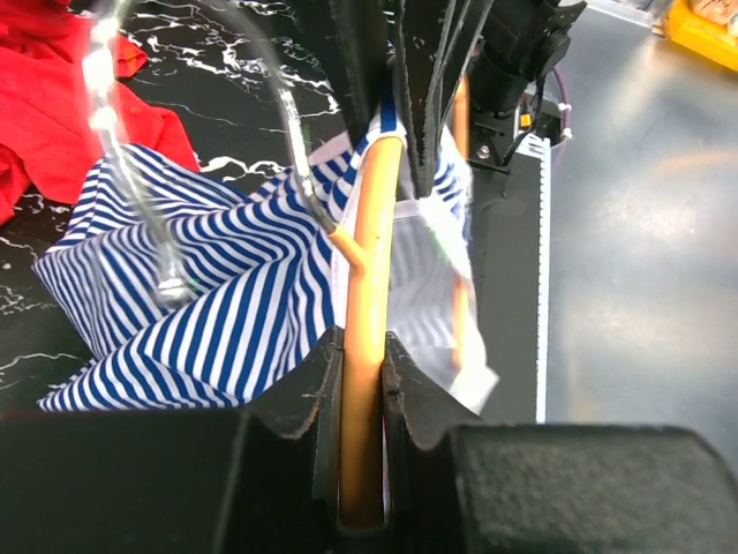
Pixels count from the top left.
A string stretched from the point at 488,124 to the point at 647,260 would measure 22.6cm.
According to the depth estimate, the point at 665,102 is 59.9cm from the camera.
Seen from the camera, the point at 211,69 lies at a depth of 46.7cm.
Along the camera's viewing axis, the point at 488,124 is 49.3cm out.
